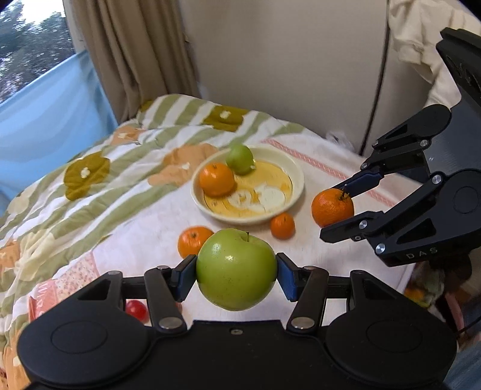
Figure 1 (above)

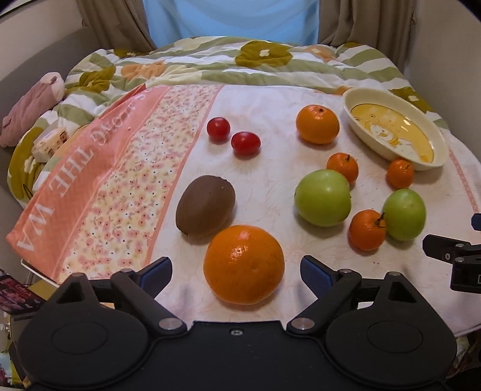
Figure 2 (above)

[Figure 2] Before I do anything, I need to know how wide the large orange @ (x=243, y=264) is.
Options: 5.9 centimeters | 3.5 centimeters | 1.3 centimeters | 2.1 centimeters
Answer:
5.9 centimeters
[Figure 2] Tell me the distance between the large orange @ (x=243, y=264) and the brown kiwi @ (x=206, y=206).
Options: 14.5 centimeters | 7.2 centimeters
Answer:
7.2 centimeters
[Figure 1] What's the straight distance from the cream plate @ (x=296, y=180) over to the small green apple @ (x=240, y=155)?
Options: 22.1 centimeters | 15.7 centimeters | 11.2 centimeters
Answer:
11.2 centimeters
